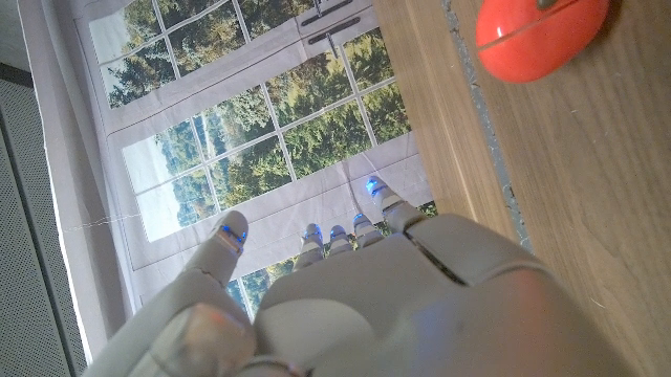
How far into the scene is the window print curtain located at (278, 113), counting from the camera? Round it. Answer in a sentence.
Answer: The depth is 22 inches.
